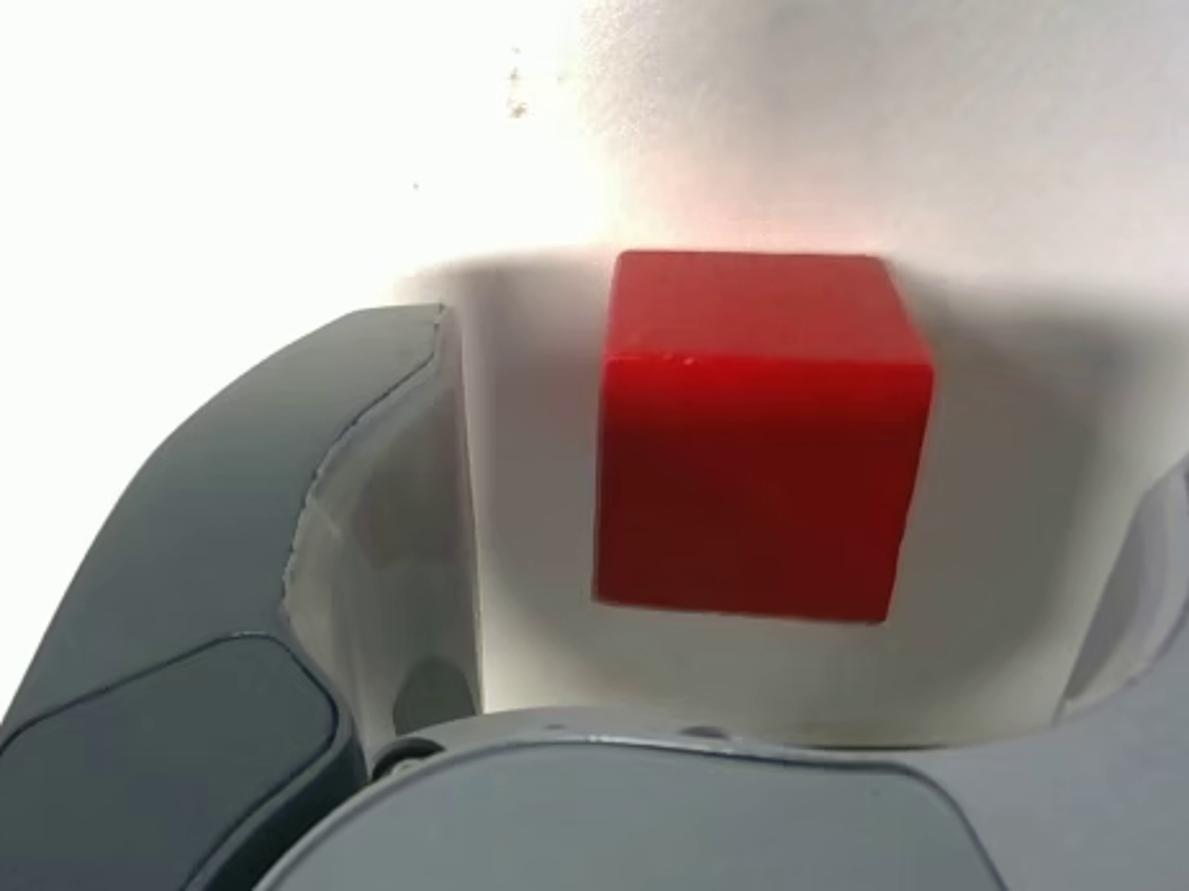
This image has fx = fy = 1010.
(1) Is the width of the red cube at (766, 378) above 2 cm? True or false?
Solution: true
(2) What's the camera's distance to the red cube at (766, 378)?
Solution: approximately 0.119 m
